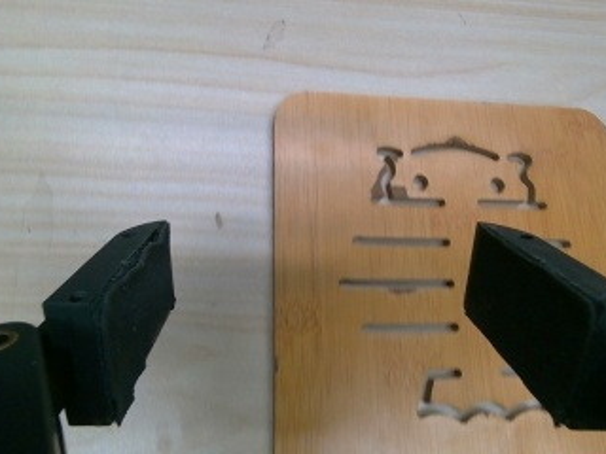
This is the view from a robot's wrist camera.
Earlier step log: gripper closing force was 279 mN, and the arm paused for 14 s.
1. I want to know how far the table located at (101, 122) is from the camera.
The depth is 146 mm.
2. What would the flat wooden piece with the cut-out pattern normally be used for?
Probably resting hot dishes or cups on.
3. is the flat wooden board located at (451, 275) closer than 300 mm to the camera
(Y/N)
Y.
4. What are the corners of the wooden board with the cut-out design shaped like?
The corners I can see are rounded.
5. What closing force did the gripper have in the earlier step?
279 mN
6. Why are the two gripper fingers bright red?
They aren't red; they're black.
